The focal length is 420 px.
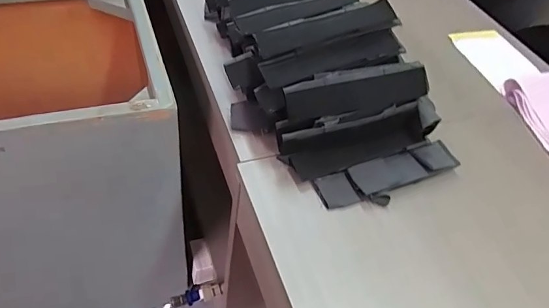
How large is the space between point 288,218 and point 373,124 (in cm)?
16.6

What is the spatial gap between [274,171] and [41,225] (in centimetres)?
42.5

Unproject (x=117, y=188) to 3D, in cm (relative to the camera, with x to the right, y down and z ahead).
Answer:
(-27.0, 5.9, 69.1)

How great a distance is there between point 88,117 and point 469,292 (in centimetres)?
57.2

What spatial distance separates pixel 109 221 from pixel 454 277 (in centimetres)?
55.8

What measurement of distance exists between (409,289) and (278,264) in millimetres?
180

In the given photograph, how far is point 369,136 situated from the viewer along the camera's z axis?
0.55 m

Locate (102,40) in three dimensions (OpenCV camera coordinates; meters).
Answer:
(-0.380, -0.249, 0.885)

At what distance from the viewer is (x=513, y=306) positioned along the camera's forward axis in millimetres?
569

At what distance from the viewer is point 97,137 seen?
1.981ft

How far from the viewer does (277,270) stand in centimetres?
58.5

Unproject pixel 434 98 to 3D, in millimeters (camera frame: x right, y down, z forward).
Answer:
(284, -99, 779)

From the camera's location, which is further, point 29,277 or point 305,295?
point 29,277

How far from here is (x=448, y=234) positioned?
58.2 centimetres

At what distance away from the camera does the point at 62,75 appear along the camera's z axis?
91.2 cm

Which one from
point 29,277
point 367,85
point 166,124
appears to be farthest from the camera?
point 29,277

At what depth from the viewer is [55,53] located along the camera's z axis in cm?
87.8

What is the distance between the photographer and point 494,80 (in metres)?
0.71

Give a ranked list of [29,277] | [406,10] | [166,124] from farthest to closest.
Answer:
[406,10]
[29,277]
[166,124]

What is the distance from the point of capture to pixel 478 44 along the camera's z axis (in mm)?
787

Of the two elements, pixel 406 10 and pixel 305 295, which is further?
pixel 406 10

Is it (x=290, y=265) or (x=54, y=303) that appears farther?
(x=54, y=303)

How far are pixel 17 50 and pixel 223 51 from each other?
1.578 feet
